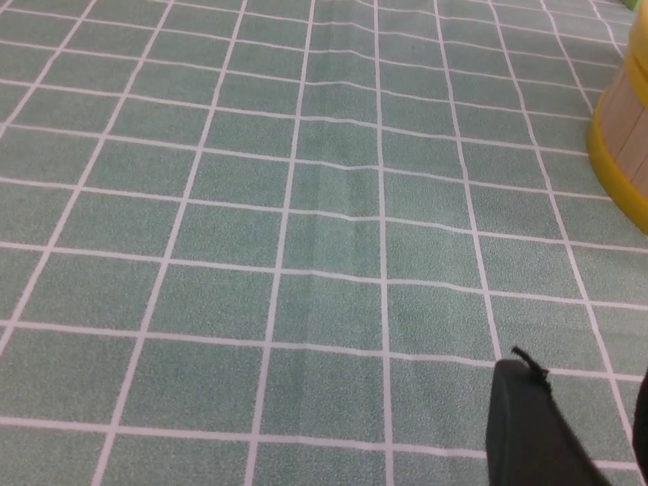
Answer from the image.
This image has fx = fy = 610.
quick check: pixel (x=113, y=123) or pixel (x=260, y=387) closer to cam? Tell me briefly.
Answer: Weighing pixel (x=113, y=123) against pixel (x=260, y=387) for camera distance, the nearer is pixel (x=260, y=387).
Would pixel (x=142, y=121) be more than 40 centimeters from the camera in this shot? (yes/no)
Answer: No.
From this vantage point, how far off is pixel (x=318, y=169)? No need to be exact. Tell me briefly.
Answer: In this image, the depth of pixel (x=318, y=169) is roughly 31 centimeters.
